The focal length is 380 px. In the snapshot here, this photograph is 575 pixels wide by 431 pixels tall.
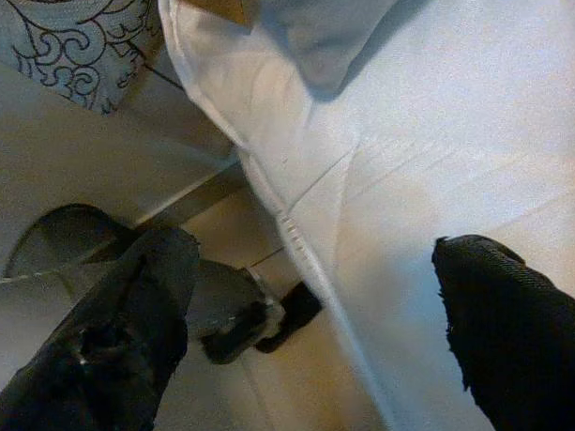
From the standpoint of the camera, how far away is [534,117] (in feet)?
0.40

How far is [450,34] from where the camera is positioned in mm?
140

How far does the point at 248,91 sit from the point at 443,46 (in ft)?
0.31

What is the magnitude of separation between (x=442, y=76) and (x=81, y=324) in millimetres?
136

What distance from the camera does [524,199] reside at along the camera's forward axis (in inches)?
4.70

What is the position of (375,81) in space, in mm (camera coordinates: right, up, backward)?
(35, 53, -151)

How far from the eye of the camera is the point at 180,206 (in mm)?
848

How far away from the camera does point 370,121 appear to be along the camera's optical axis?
0.15 m

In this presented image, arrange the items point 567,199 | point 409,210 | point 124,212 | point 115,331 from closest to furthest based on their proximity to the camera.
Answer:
point 115,331 → point 567,199 → point 409,210 → point 124,212

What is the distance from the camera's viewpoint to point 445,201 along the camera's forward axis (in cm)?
13.2

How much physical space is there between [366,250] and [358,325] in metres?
0.03

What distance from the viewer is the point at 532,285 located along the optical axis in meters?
0.07

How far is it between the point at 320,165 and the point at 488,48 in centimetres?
7.5

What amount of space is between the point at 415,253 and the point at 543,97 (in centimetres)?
6.5

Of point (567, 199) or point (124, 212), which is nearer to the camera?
point (567, 199)

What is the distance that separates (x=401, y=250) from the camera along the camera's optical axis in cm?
14.0

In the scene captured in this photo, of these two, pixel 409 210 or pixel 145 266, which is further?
pixel 409 210

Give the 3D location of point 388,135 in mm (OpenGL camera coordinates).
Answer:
(39, 31, -147)

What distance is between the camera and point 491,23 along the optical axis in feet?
0.44

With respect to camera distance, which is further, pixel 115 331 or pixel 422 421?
pixel 422 421

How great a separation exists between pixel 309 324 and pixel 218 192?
349 mm

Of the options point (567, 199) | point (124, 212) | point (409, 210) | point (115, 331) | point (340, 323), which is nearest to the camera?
point (115, 331)

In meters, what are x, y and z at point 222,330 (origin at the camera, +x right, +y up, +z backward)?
(-0.068, -0.121, -0.409)
